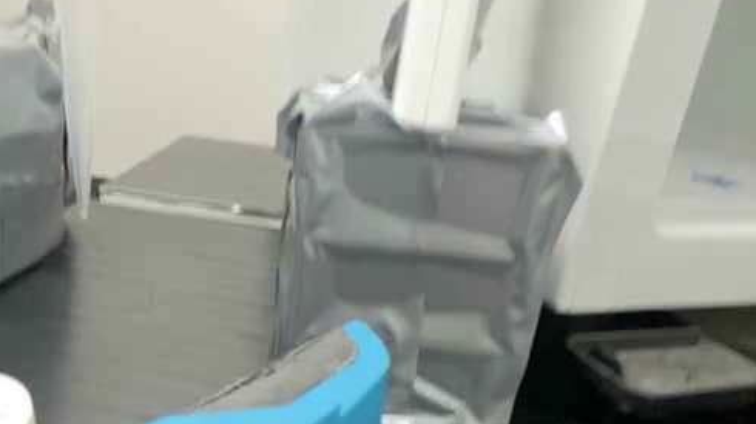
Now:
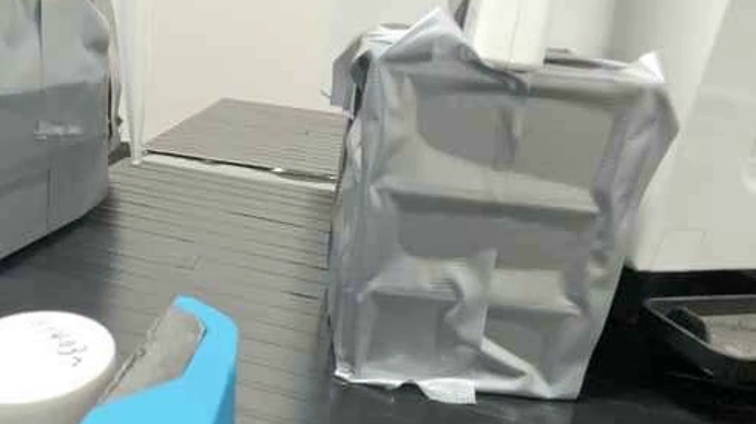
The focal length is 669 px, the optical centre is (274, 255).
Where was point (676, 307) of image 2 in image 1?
[596, 346]
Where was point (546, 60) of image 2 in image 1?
[461, 122]
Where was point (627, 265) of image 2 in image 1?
[546, 308]
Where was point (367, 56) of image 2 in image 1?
[302, 116]
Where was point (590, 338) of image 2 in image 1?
[514, 377]
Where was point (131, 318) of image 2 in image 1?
[84, 365]
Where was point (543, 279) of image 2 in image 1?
[469, 323]
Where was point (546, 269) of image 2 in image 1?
[471, 313]
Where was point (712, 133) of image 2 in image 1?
[620, 184]
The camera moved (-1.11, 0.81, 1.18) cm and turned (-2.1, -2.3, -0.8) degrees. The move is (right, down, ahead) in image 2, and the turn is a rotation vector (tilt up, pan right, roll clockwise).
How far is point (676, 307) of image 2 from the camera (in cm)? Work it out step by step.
Same point in image 1: (596, 346)
Lens distortion: small
With the camera's turn undone = (596, 346) rotated by (2.1, 2.3, 0.8) degrees = (627, 327)
Parallax in x = 627 - 676 = -49 px
Pixels from centre = 627 - 274 = 353 px
Depth = (focal length * move right - pixels from centre * move ahead) / parallax = (669 * (-1.11) - 353 * 1.18) / (-49) = (-742.59 - 416.54) / (-49) = -1159.13 / (-49) = 23.7 cm
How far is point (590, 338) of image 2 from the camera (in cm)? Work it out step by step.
Same point in image 1: (514, 377)
Lens distortion: small
With the camera's turn undone = (514, 377) rotated by (2.1, 2.3, 0.8) degrees = (542, 357)
Parallax in x = 542 - 590 = -48 px
Pixels from centre = 542 - 274 = 268 px
Depth = (focal length * move right - pixels from centre * move ahead) / parallax = (669 * (-1.11) - 268 * 1.18) / (-48) = (-742.59 - 316.24) / (-48) = -1058.83 / (-48) = 22.1 cm
